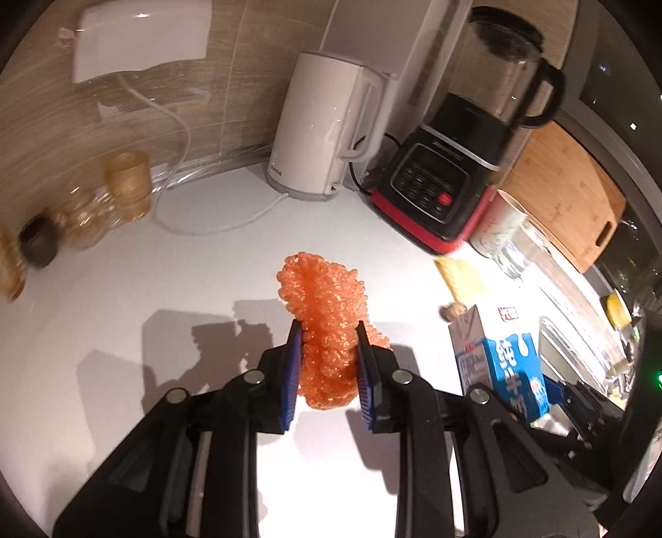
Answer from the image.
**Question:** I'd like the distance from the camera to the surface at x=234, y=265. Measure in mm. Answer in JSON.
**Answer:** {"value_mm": 311}

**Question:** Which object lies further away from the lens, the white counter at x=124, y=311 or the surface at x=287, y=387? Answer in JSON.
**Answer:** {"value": "white counter at x=124, y=311"}

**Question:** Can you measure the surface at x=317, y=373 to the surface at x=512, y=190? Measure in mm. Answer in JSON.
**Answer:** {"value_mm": 713}

